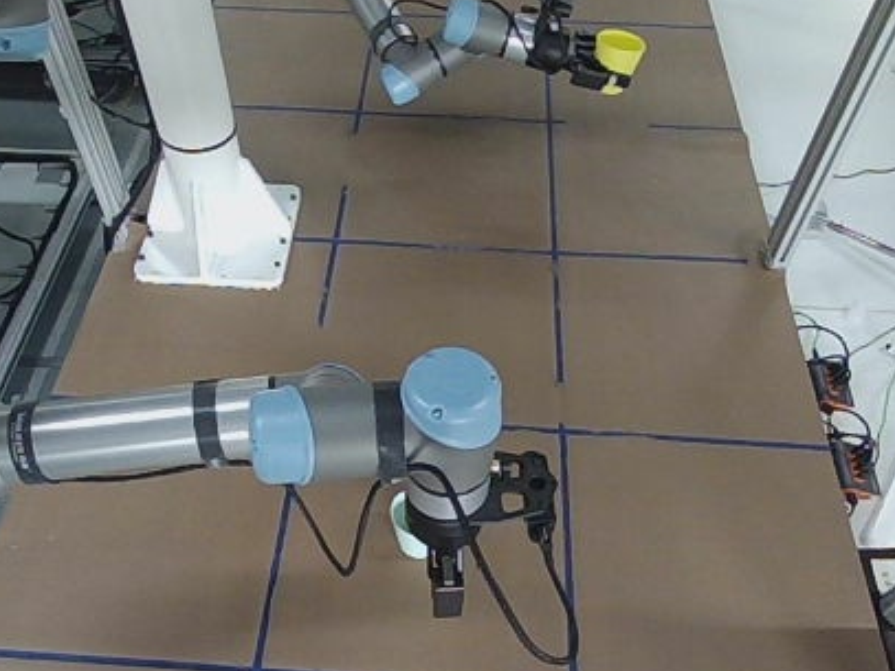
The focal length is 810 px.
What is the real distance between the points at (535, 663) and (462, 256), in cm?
75.4
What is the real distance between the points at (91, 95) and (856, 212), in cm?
149.3
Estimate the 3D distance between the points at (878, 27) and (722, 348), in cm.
48.5
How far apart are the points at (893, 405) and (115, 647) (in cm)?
130.0
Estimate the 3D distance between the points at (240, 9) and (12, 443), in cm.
161.5
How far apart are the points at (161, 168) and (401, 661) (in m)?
0.907
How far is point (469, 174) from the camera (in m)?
1.594
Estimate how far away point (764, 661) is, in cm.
103.2
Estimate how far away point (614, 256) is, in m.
1.462
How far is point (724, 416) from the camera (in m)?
1.259
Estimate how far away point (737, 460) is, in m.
1.210
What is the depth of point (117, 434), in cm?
72.3
